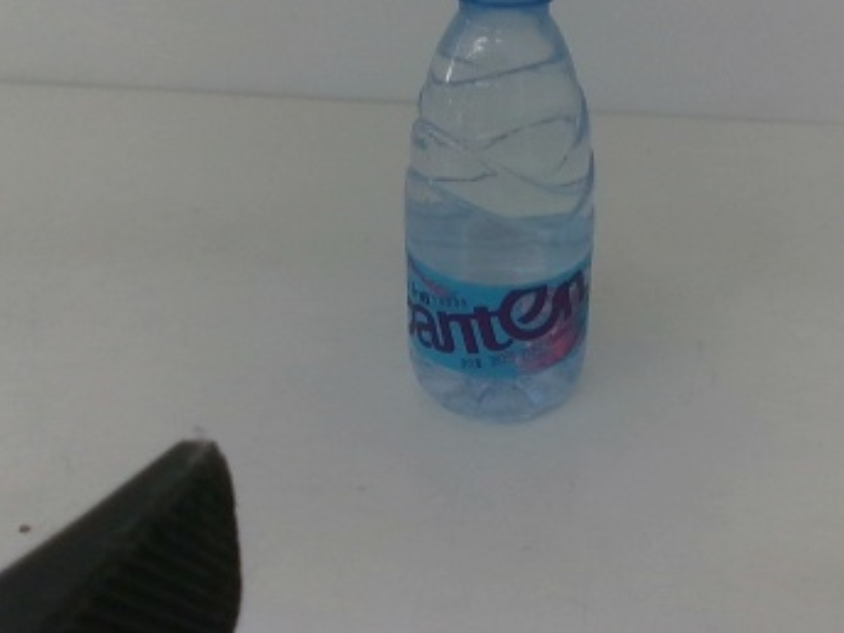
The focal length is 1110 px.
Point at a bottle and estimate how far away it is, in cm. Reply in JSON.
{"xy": [499, 187], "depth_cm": 34.5}
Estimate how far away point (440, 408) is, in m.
0.398
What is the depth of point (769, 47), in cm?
62.3
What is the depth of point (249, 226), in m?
0.507
